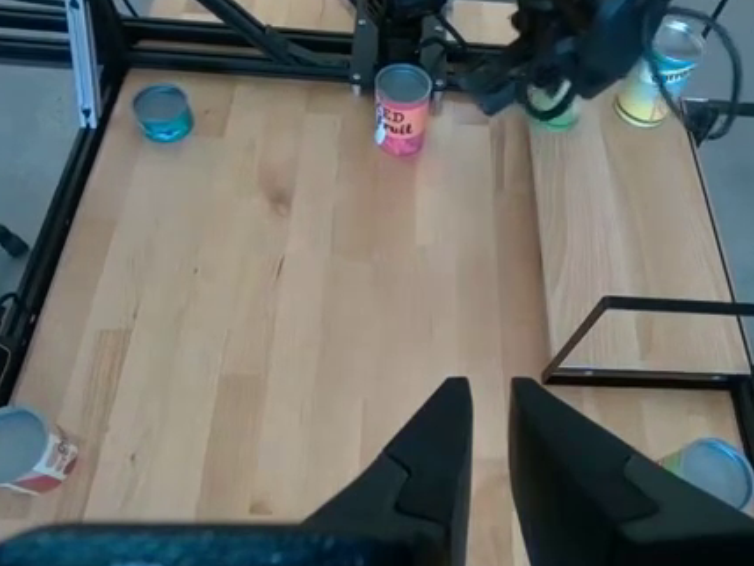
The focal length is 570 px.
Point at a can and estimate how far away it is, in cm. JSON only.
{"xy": [18, 454], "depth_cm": 45.9}
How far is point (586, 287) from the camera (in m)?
0.592
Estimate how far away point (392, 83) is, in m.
0.655
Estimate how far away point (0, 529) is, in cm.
48.1
